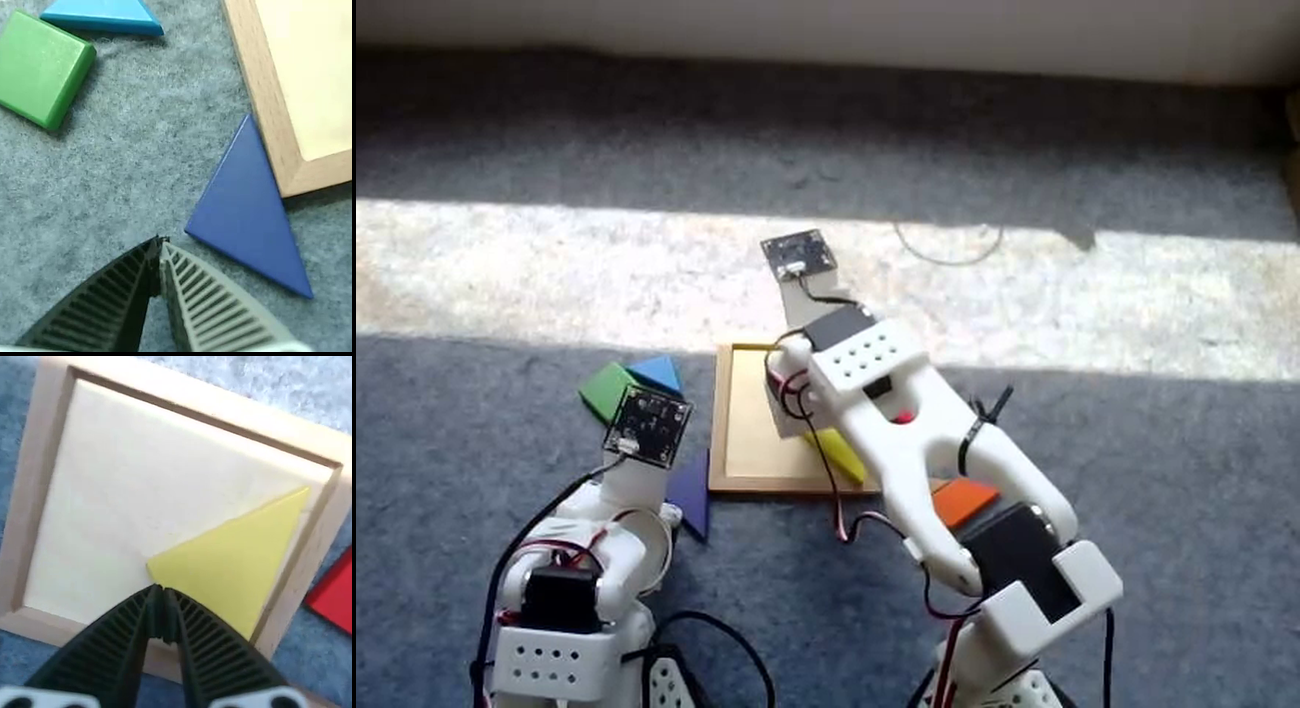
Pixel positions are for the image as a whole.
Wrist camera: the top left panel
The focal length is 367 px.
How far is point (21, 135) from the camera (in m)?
0.147
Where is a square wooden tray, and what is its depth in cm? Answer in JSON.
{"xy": [267, 89], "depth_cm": 13.1}
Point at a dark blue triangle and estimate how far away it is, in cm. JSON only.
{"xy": [249, 213], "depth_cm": 12.3}
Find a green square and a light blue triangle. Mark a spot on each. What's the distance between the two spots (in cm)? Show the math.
Green square: pixel (34, 67), depth ~ 13.6 cm
Light blue triangle: pixel (103, 14), depth ~ 13.5 cm
Difference across the image ~ 3.2 cm
Depth difference = 13.6 - 13.5 = 0.1 cm
Total distance = sqrt(difference across the image**2 + depth difference**2) = sqrt(3.2**2 + 0.1**2) = 3.2 cm
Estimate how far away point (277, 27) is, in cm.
13.2
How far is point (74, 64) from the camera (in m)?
0.134
